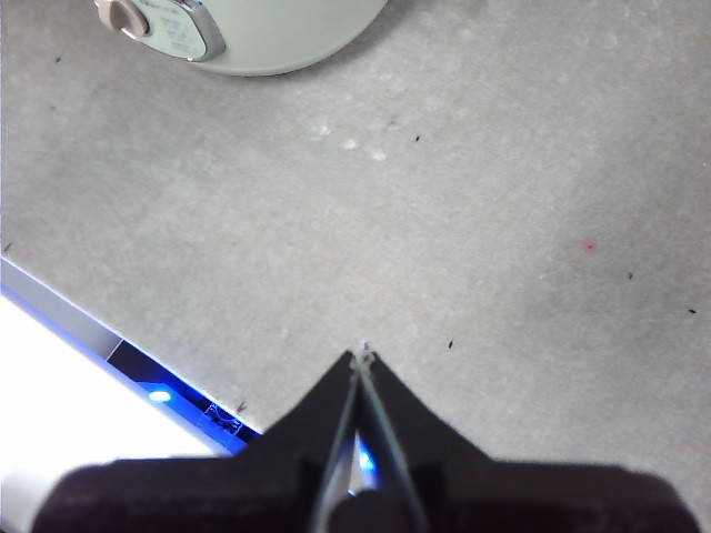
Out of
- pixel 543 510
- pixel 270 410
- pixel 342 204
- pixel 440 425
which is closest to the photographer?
pixel 543 510

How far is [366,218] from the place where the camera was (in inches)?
15.62

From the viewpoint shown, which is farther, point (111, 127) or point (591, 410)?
point (111, 127)

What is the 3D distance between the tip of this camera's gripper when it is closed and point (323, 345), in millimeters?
251

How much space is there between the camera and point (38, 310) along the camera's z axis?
384 mm

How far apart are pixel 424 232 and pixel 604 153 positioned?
6.27 inches

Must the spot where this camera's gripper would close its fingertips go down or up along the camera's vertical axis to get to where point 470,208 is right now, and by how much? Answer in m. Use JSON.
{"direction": "up", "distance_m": 0.071}

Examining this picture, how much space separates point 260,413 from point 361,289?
0.391 ft

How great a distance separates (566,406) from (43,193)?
434 mm

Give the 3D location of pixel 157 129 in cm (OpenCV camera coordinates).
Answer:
(-16.7, -11.0, 40.6)

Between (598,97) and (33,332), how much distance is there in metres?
0.481

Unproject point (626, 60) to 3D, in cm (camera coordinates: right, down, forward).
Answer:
(21.7, -17.0, 41.7)

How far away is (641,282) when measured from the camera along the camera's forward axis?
15.29 inches

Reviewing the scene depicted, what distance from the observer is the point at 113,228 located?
39.3 centimetres

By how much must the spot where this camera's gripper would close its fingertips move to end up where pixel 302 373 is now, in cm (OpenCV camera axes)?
(-4.6, 5.6, 24.3)

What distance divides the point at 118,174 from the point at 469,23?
0.313m

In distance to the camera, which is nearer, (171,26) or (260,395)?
(171,26)

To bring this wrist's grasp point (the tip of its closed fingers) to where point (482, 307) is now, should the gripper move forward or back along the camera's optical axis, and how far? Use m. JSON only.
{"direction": "forward", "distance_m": 0.252}

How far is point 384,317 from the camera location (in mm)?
384

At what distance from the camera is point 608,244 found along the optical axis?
15.47 inches

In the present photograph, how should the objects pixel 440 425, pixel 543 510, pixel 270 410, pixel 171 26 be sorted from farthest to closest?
pixel 270 410, pixel 171 26, pixel 440 425, pixel 543 510

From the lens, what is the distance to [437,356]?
37.9cm

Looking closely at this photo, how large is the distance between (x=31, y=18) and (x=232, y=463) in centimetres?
50.5

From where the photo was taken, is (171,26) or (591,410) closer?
(171,26)

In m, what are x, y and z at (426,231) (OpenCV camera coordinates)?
(0.049, -0.026, 0.395)

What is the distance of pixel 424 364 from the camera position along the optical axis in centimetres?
37.9

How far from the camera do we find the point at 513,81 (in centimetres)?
41.5
